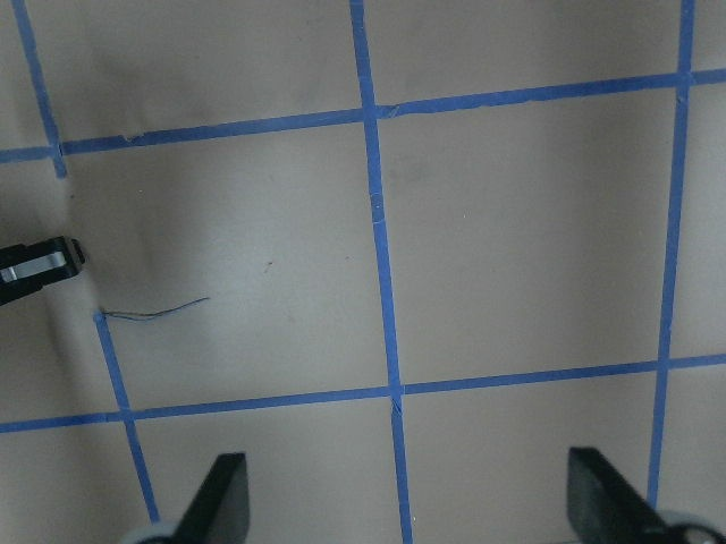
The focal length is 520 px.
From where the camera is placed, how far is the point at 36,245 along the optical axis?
0.368m

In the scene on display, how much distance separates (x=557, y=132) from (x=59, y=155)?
39.0 cm

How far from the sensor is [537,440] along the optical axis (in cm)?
49.3

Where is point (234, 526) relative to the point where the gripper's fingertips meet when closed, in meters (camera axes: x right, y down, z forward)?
(-0.044, 0.004, -0.029)

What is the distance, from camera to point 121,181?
0.417 meters

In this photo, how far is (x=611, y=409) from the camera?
0.483 meters

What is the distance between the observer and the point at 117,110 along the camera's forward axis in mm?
401

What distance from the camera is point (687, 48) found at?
0.391m

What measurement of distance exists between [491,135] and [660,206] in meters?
0.153

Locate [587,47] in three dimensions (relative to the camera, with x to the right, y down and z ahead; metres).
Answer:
(0.162, -0.165, 0.390)

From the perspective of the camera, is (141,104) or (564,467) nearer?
(141,104)

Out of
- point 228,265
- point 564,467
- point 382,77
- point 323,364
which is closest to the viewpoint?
point 382,77

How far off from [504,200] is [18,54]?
1.270ft

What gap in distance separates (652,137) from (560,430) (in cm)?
27.0

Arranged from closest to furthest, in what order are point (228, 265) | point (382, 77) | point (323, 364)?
point (382, 77) < point (228, 265) < point (323, 364)

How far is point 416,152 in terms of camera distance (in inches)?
16.24

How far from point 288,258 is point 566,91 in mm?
255

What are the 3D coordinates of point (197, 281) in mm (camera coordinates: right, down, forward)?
(-145, 11, 443)

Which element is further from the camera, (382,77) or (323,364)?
(323,364)

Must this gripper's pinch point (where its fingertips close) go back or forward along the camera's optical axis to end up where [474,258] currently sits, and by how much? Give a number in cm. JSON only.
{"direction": "forward", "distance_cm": 27.9}

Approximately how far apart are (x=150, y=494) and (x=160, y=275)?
8.93 inches

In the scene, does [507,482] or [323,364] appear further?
[507,482]

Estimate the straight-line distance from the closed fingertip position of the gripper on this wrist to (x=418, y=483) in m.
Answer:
0.378

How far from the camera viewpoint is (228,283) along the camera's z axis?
0.444 m

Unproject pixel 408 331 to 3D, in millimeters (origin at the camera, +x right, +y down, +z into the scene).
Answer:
(34, 55, 458)

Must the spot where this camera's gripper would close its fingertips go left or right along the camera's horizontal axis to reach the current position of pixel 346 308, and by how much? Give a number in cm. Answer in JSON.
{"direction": "left", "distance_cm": 3.1}

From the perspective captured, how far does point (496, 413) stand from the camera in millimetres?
484
